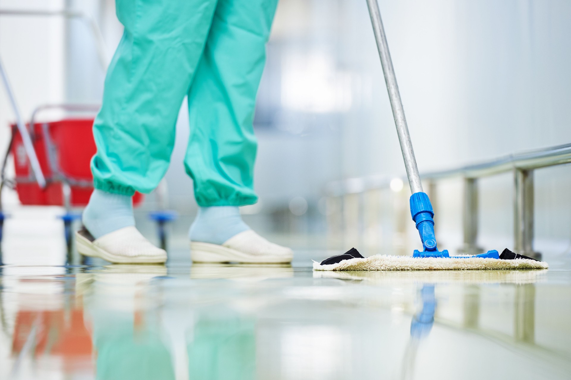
1. What's the end-to-end length of the white mop fringe near [428, 265]? Tell me briefly.
Estimated 0.45 m.
2. What's the depth of the light blue sock near [216, 224] in this frame? Tell me briefly.
2.08 m or so.
3. Before the grasp: does the red bucket near [64, 162] fit within a 0.51 m grip aperture?
yes
4. Measure the width of the light blue sock near [216, 224] from the image. Tell me briefly.
Something like 0.09 m.
5. Tell me if the blue mop connector joint near [428, 229] would slide into a 0.05 m opening without touching the sides.
no
6. closer to camera: the blue mop connector joint near [428, 229] or the white slipper shoe near [241, 250]? Tell me briefly.
The blue mop connector joint is closer to the camera.
7. what is distance between the red bucket near [64, 162] and the light blue sock near [216, 224]
Tell me briefly.
Somewhere around 1.25 m.
8. Which would the camera see as farther away: the elasticated trouser cuff near [113, 188] or the red bucket near [64, 162]? Tell me briefly.
I'd go with the red bucket.
